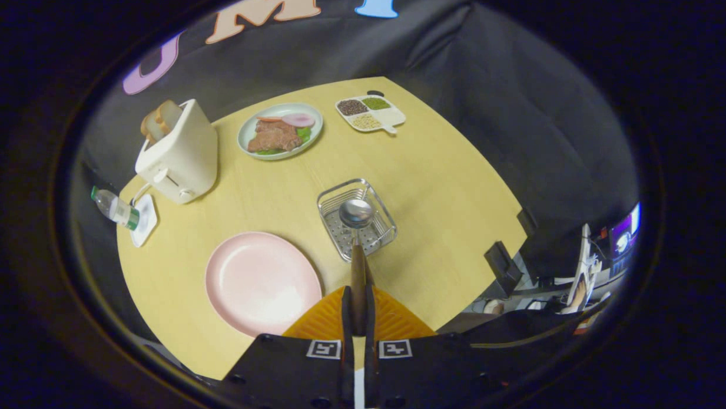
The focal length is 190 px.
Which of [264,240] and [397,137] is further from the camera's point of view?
[397,137]

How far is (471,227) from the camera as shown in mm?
373

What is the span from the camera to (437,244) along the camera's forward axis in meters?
0.346

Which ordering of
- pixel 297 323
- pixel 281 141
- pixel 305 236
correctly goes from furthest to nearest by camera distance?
pixel 281 141 > pixel 305 236 > pixel 297 323

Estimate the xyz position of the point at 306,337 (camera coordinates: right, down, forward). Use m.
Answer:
(-0.028, 0.074, 0.069)

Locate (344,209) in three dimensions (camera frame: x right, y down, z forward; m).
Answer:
(-0.024, 0.007, 0.249)

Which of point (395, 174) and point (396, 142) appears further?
point (396, 142)

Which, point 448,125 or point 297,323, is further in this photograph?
point 448,125

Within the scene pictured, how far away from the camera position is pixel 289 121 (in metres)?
0.398

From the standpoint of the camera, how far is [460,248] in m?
0.348

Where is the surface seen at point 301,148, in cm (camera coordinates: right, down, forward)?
(-12.6, -13.4, 36.8)

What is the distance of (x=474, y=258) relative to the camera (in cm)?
34.2

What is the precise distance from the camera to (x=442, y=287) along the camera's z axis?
307 mm

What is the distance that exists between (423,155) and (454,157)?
0.101 metres

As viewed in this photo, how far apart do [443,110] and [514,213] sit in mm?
678

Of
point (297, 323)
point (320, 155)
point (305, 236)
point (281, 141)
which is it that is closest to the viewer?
point (297, 323)

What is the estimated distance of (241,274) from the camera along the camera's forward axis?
256mm

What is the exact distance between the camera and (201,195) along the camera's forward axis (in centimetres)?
30.6

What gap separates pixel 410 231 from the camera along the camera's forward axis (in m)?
0.350

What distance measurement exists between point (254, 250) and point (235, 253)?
38 mm

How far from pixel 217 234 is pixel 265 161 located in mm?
201

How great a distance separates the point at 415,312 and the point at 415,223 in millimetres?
193

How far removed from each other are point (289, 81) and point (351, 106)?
0.920ft
